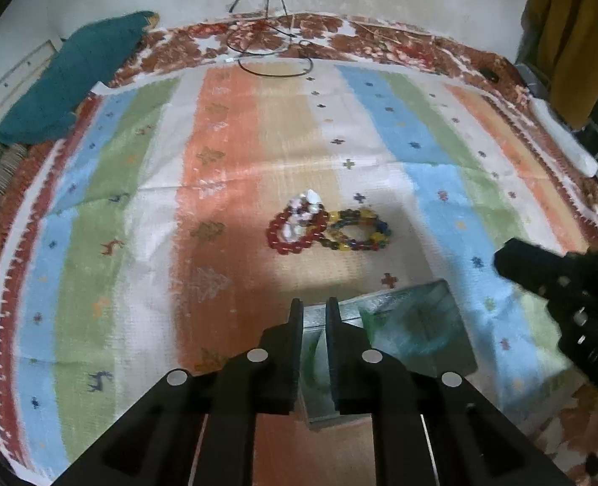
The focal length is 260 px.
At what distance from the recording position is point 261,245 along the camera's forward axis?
28.2cm

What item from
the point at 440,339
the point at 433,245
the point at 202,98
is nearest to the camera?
the point at 440,339

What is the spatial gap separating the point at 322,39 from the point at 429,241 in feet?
2.35

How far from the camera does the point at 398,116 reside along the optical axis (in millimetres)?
444

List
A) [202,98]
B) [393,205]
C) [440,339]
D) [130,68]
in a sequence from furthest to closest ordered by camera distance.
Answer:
1. [130,68]
2. [202,98]
3. [393,205]
4. [440,339]

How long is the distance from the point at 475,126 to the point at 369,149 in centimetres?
37.4

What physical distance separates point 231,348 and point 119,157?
0.36 m

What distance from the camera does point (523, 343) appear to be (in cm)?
22.5

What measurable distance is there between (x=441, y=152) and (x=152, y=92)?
2.067 ft

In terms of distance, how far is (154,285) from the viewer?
0.800 feet

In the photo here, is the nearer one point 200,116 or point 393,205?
point 393,205

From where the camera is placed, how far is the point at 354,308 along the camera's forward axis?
18.4cm

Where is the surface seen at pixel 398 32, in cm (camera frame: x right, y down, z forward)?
(35.6, -78.7, 67.1)

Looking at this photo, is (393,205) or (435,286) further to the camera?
(393,205)

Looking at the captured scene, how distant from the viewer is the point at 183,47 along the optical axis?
0.56m

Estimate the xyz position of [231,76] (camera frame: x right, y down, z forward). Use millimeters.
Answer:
(-158, -374, 482)

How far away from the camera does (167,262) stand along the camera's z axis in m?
0.26

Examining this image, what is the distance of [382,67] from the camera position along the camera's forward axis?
585 mm

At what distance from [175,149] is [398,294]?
368 millimetres

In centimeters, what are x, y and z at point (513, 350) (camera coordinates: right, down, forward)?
(26.8, 13.6, 22.2)

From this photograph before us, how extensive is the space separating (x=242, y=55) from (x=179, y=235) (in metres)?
0.56

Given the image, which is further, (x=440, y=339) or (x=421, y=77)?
(x=421, y=77)

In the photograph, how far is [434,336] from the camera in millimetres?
172
